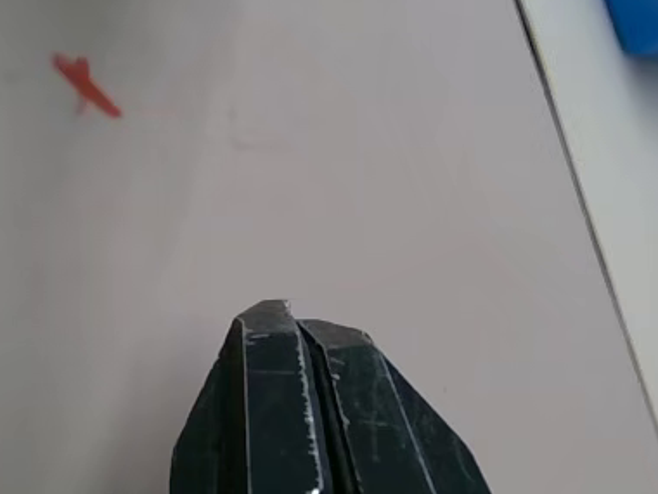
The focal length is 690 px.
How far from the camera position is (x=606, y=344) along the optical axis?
10.19 inches

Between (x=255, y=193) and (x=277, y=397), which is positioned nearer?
(x=277, y=397)

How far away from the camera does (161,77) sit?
14.8cm

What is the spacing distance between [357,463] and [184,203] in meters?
0.09

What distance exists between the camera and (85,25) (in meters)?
0.14

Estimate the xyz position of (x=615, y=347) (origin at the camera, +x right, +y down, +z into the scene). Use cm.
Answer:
(10.4, 3.7, 26.3)

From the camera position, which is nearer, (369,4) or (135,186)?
(135,186)

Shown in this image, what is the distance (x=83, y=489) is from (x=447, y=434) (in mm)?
63

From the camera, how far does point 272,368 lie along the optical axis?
7.2 centimetres

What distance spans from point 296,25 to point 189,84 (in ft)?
0.15

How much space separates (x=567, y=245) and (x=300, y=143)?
0.431ft

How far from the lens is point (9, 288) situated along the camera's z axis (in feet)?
0.34

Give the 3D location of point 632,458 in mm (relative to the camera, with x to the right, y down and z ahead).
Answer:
(104, 72, 243)

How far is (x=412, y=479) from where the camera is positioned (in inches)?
2.47

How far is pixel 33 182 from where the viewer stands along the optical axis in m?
0.12

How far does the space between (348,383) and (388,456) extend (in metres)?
0.01

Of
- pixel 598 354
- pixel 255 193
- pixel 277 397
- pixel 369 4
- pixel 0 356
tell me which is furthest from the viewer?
pixel 598 354

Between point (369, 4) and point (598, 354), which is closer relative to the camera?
point (369, 4)

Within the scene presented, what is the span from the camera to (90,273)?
0.12 meters

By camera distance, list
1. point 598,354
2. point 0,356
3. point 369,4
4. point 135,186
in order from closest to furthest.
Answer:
point 0,356, point 135,186, point 369,4, point 598,354

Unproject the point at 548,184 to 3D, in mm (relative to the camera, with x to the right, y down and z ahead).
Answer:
(81, -23, 269)

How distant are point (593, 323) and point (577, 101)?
0.361 feet

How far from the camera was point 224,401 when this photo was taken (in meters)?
0.07
